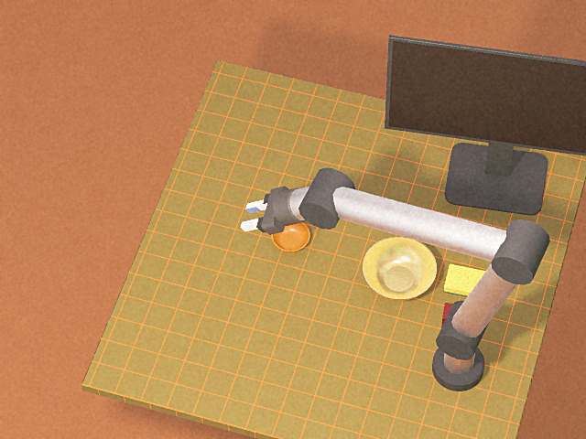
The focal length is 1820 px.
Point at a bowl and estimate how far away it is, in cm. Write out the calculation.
Location: (399, 268)
Endpoints: (364, 258), (433, 278)
Size in pixels = √((433 - 364)² + (278 - 258)²) = 72 px
True size ≈ 15.7 cm
Distance from the camera = focal length × true size / size in pixels = 1820 × 15.7 / 72 = 396.9 cm
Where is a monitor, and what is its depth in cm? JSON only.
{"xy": [489, 113], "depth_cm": 391.7}
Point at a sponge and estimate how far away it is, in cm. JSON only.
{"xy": [461, 280], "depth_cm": 395.2}
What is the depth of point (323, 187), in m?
3.570
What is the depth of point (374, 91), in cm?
537.3
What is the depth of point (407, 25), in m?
5.509
